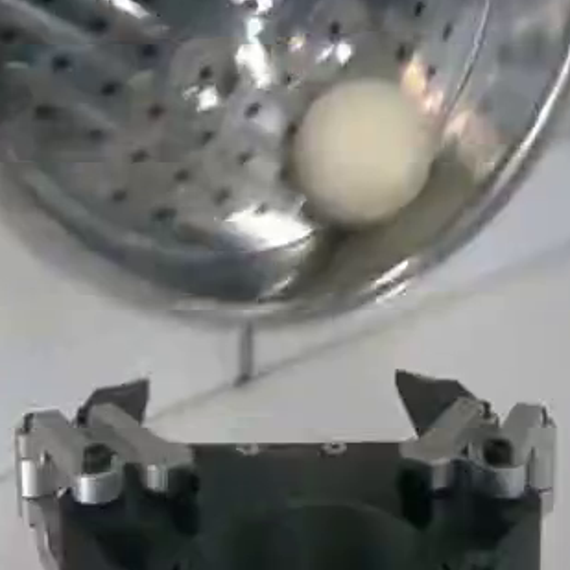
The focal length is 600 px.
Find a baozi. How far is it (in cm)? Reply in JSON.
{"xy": [362, 150], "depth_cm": 29.6}
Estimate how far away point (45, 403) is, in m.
0.480
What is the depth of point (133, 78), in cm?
28.1
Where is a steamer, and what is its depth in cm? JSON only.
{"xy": [115, 155], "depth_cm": 29.1}
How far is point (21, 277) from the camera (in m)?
0.439
